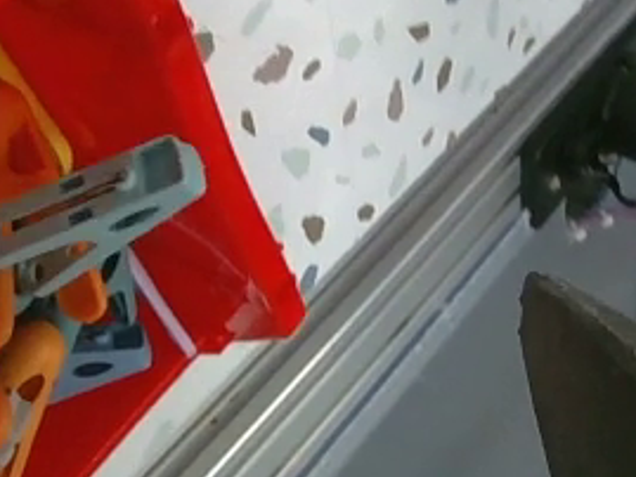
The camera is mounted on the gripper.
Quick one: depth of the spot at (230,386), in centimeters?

About 38.5 centimeters from the camera.

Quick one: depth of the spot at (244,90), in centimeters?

About 31.9 centimeters from the camera.

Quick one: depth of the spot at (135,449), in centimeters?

About 35.1 centimeters from the camera.

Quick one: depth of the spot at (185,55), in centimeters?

About 17.7 centimeters from the camera.

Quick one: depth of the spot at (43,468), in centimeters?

About 25.8 centimeters from the camera.

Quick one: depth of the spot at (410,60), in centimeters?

About 39.9 centimeters from the camera.

